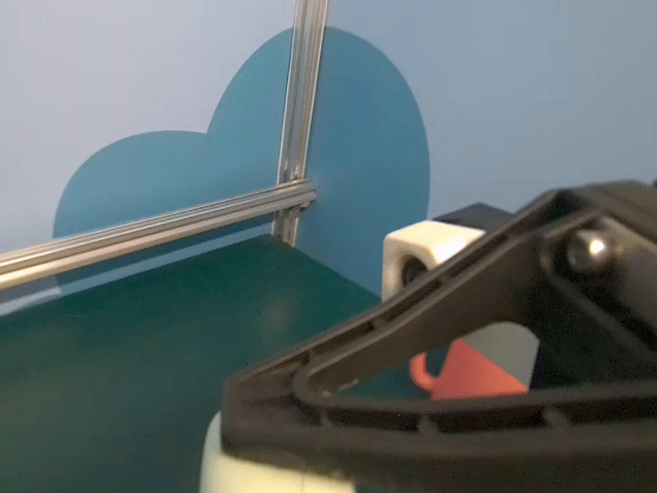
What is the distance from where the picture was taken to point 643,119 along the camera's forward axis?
19.65 inches

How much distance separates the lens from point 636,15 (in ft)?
1.60

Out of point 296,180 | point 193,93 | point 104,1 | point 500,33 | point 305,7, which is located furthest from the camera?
point 296,180

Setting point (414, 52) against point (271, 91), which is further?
point (271, 91)

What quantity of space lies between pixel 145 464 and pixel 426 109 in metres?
0.50

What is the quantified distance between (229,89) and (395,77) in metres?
0.22

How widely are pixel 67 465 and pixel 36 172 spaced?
319mm

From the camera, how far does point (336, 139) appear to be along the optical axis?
716mm

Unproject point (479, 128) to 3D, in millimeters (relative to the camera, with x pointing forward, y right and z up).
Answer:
(591, 169, 125)

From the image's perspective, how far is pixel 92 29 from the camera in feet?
1.62

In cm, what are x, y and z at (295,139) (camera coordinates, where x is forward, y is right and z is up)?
(74.4, -6.0, 15.3)

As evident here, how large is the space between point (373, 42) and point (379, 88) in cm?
5.4

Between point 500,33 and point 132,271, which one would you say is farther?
point 132,271

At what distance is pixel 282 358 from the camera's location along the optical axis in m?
0.10

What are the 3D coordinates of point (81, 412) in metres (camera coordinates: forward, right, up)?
(0.405, -0.241, -0.151)

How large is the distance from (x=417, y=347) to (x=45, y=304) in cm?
55.9

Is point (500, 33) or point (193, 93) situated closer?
point (500, 33)

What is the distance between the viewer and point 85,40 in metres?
0.49

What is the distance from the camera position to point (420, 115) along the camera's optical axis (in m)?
0.63

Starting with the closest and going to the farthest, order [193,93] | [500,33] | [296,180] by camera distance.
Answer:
[500,33]
[193,93]
[296,180]

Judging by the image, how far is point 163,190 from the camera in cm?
62.9

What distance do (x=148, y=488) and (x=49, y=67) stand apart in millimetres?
421

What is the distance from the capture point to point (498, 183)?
589 mm
